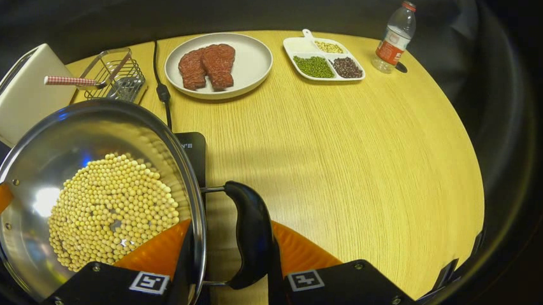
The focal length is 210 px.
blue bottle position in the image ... No blue bottle in view
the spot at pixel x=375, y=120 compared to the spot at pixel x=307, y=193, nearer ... The spot at pixel x=307, y=193
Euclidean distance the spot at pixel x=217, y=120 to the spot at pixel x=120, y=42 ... 42.8 cm
